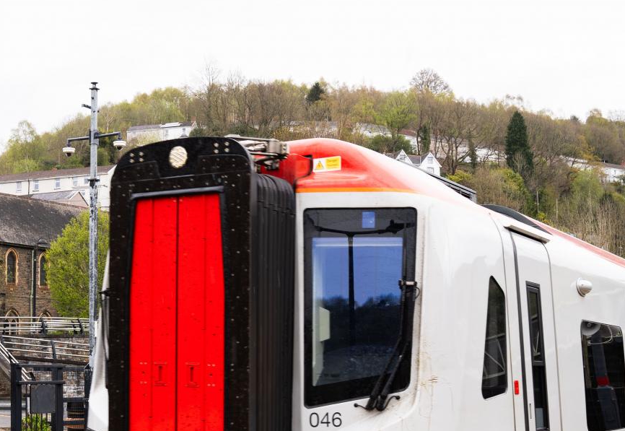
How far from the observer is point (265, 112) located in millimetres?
63443

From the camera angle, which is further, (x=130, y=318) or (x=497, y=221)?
(x=497, y=221)

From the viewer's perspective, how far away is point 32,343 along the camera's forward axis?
39.9 meters

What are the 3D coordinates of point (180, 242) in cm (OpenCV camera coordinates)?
(-65, 13, 467)

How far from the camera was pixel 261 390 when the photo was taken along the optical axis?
14.6 ft

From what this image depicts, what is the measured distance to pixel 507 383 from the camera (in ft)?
18.0

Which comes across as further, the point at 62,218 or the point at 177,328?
the point at 62,218

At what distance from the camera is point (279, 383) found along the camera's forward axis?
461 cm

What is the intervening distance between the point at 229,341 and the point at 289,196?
87cm

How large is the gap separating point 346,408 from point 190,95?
6300cm

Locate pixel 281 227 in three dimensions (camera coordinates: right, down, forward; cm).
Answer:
(-16, 6, 479)

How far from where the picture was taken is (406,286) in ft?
15.6

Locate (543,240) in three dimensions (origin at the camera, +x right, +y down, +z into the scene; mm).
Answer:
(1576, 181, 6724)

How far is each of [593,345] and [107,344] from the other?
13.4ft

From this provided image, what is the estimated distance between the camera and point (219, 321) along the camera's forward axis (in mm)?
4483

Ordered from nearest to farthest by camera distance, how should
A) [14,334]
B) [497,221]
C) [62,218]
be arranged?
1. [497,221]
2. [14,334]
3. [62,218]

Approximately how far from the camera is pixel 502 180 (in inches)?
2964

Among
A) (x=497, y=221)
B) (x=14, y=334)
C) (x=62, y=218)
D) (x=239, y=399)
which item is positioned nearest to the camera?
(x=239, y=399)

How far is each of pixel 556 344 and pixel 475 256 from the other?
1580 mm

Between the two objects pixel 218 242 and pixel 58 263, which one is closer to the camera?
pixel 218 242

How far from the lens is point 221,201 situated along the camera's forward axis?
457 cm

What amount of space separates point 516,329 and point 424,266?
1225 mm

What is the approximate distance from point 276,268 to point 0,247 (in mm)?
52996
